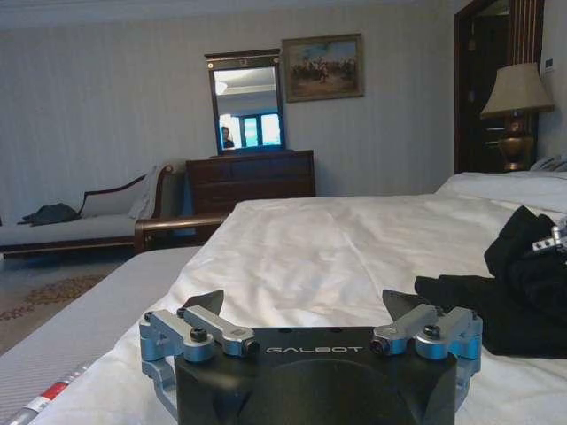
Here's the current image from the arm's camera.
Q1. At what distance from the camera does the clothes at (x=518, y=297) appear? Tell me briefly.
A1. Estimated at 0.44 m.

Q2. Give the depth of the surface at (x=209, y=108) relative to the camera. Tell me briefly.
A2. 3.56 m.

Q3. Which one's nearer, the surface at (x=242, y=238) or the surface at (x=21, y=85)? Tell me briefly.
A3. The surface at (x=242, y=238), by the look of it.

Q4. how far away is the surface at (x=157, y=149) from the camera in this shot
Tell me briefly.
A4. 3.61 m or so.

Q5. From where this photo was taken, how far away is the surface at (x=374, y=322)? Answer in a sentence.
A5. The camera is 0.48 m from the surface at (x=374, y=322).

